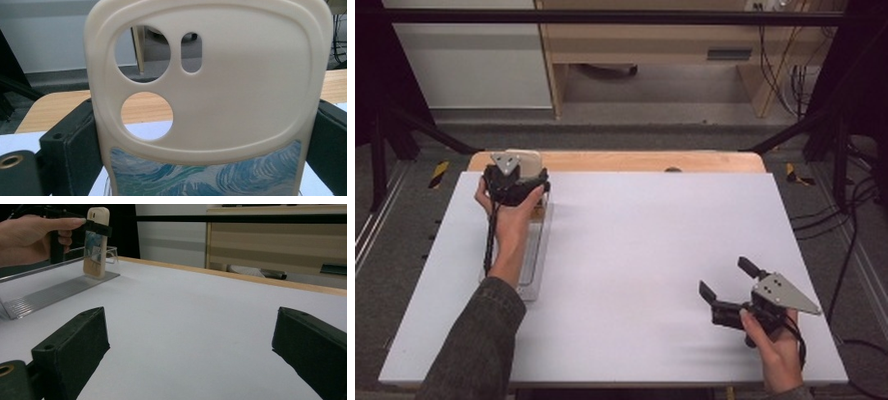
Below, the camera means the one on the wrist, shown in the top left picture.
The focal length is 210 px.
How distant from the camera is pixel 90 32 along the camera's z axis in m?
0.067

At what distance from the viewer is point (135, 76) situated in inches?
54.86

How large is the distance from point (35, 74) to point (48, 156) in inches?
59.36

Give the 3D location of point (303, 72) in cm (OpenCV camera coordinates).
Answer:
(4.5, -0.9, 7.1)

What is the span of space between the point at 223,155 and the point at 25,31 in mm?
1404

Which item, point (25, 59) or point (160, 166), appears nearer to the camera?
point (160, 166)

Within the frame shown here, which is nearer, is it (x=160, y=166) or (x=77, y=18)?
(x=160, y=166)

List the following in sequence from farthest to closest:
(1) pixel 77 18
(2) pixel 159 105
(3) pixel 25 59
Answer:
(3) pixel 25 59 → (1) pixel 77 18 → (2) pixel 159 105

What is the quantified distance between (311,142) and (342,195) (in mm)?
20

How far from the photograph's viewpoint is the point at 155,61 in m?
1.554

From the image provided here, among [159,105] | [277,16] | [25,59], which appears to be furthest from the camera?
[25,59]

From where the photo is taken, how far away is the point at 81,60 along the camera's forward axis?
1.298 metres

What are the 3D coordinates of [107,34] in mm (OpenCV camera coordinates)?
(-21, -20, 66)

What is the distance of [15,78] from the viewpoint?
1087mm

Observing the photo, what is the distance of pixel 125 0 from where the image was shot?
64 millimetres

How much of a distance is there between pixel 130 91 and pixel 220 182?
5.0 cm

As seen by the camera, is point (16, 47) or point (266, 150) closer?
point (266, 150)

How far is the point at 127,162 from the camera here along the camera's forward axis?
0.267 feet

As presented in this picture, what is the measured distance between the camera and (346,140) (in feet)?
0.229

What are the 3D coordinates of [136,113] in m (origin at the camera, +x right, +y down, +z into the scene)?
(-0.046, 0.019, 0.266)

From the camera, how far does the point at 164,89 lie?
0.239 ft

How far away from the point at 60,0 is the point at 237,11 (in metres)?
1.271

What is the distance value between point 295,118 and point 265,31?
0.035 meters
